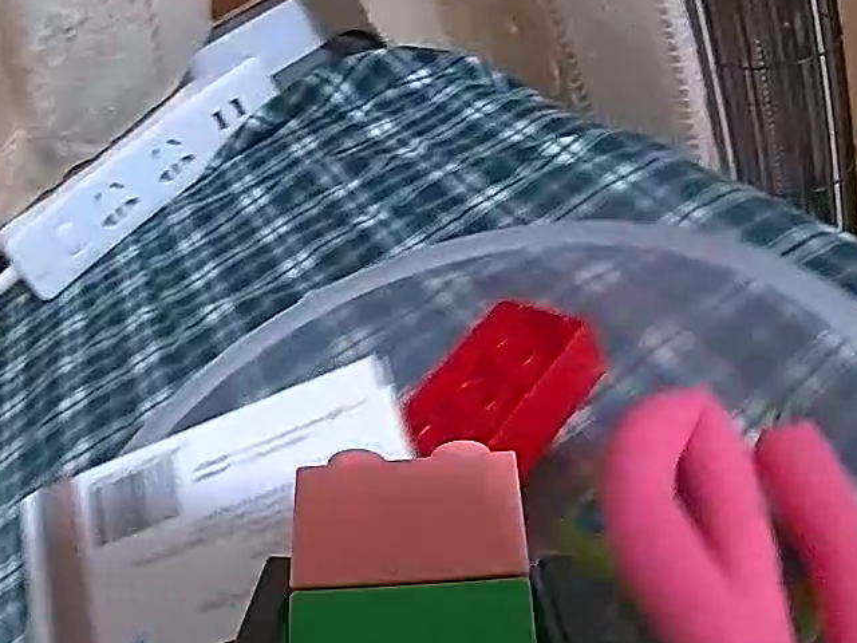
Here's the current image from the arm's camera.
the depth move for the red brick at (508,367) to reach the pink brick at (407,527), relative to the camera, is closer
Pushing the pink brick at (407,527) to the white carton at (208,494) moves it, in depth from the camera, farther
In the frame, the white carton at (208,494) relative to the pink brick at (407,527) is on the left.
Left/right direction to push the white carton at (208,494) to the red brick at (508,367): right.
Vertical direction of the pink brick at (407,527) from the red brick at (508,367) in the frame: down
